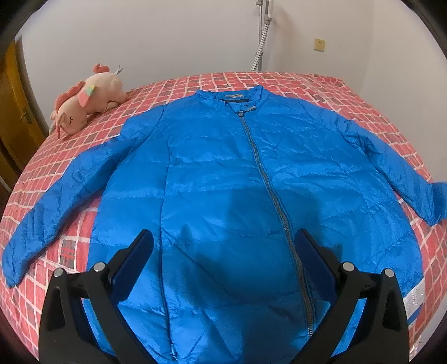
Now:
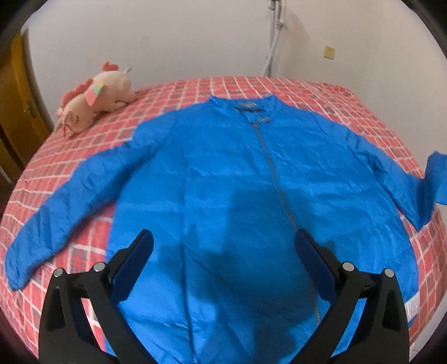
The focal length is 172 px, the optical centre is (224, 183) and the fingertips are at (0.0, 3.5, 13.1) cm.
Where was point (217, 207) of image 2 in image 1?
[197, 190]
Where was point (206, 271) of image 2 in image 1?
[184, 255]
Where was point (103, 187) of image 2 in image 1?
[90, 178]
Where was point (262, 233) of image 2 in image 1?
[242, 215]
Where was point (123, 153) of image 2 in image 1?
[110, 146]
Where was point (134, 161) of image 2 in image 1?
[119, 151]
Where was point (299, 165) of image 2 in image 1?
[285, 149]
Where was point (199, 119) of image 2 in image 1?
[184, 112]
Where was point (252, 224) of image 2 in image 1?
[233, 206]
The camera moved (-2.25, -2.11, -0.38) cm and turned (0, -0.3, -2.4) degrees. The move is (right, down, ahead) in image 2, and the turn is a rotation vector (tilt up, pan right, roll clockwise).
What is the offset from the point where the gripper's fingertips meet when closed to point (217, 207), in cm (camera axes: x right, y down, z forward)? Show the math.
Match in image 1: (197, 190)
Lens distortion: small
With the camera's turn undone = (197, 190) rotated by (0, 0.3, 2.4) degrees = (198, 189)
Parallax in x = 198 - 217 = -19 px
Pixels from centre = 198 - 224 = -26 px
Depth = (focal length * move right - pixels from centre * move ahead) / parallax = (172 * (-2.25) - (-26) * (-0.38)) / (-19) = (-387 - 9.88) / (-19) = -396.88 / (-19) = 20.9 cm
Right of the camera = (x - centre x) * depth / focal length = (217 - 224) * 20.9 / 172 = -0.9 cm
Down from the camera = (y - centre y) * depth / focal length = (207 - 183) * 20.9 / 172 = 2.9 cm
Offset = (right, down, depth) - fingertips = (-0.9, 2.9, 20.9) - (0.0, 3.5, 13.1) = (-0.9, -0.6, 7.8) cm
Between the fingers? no
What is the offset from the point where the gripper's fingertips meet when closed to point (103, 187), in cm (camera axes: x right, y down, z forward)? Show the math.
Match in image 1: (90, 178)
Lens distortion: too large to triangulate
Depth by eye ~ 20.0 cm
Right of the camera ~ -17.3 cm
Down from the camera ~ 0.5 cm
Offset = (right, down, depth) - fingertips = (-17.3, 0.5, 20.0) - (0.0, 3.5, 13.1) = (-17.3, -3.0, 6.9) cm
Between the fingers? no
